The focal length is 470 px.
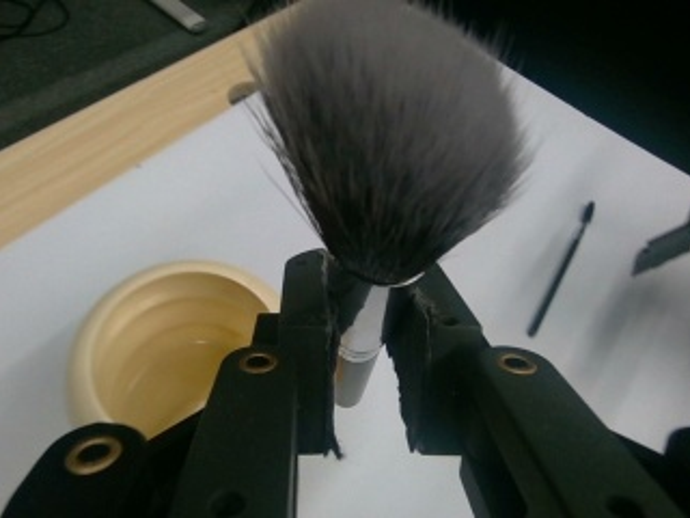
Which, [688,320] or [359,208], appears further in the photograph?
[688,320]

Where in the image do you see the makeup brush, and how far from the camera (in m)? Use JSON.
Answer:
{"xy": [393, 141], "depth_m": 0.068}

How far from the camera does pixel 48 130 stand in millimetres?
376

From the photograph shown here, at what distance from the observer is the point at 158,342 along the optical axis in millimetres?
231

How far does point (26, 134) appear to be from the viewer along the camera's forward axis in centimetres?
111.1

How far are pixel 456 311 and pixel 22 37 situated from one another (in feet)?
5.411

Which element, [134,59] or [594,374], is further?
[134,59]

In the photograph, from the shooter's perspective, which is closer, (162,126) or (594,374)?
(594,374)

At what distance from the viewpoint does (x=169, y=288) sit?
0.705 feet

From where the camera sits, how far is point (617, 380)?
0.357 m

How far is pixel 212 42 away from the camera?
57.16 inches

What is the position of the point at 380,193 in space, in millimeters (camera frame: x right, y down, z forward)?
(5, -10, 70)

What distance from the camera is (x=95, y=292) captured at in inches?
11.56

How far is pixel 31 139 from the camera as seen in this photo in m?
0.367

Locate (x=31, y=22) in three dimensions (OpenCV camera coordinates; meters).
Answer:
(-0.931, -0.701, 1.312)

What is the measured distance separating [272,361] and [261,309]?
0.144m

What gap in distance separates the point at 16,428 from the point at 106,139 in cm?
24.5

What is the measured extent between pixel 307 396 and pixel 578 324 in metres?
0.354
